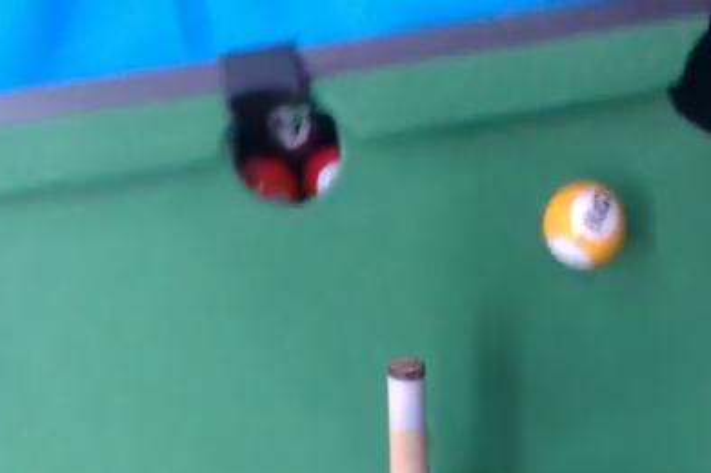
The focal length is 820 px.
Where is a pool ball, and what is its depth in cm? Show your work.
Position in the image: (584, 224)
Opposite edges: (584, 182), (584, 268)
Apparent size = 268 - 182 = 86 px
Real size ≈ 2.7 cm
Depth = focal length × real size / apparent size = 820 × 2.7 / 86 = 25.7 cm
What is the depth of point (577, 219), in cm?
25.4
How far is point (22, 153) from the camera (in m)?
0.251
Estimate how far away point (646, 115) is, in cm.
27.3
